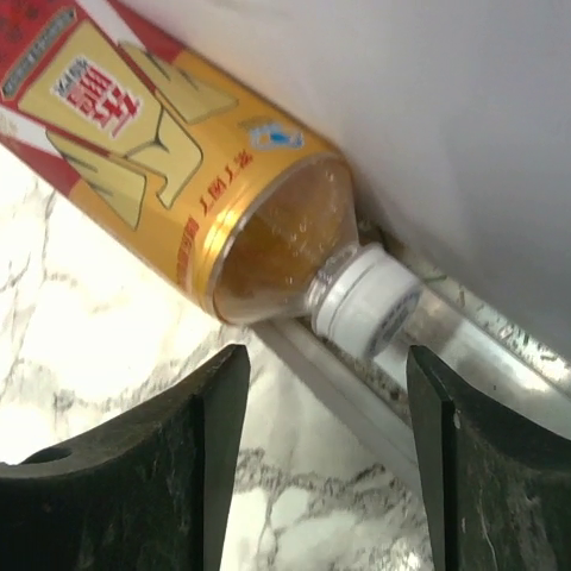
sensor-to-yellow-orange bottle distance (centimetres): 14
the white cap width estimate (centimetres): 3
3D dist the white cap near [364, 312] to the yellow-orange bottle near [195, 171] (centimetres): 6
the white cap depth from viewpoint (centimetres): 14
